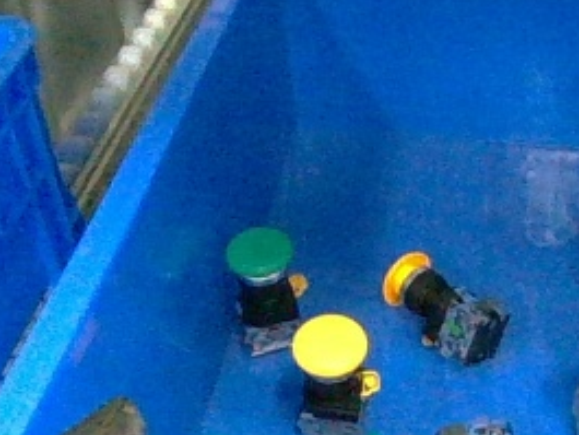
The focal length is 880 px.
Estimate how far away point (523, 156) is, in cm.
70.8
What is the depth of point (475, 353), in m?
0.52
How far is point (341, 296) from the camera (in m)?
0.58
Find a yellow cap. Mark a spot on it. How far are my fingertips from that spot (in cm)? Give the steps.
Where the fingertips would meet: pixel (492, 429), depth ≈ 10.2 cm
Yellow cap: pixel (326, 348), depth ≈ 44.8 cm
Ahead = object depth - fingertip depth = 44.8 - 10.2 = 34.6 cm
Right of the fingertips ≈ -5.5 cm
Down from the fingertips ≈ 3.1 cm
Distance = √(ahead² + right² + down²) = √(34.6² + (-5.5)² + 3.1²) = 35.2 cm
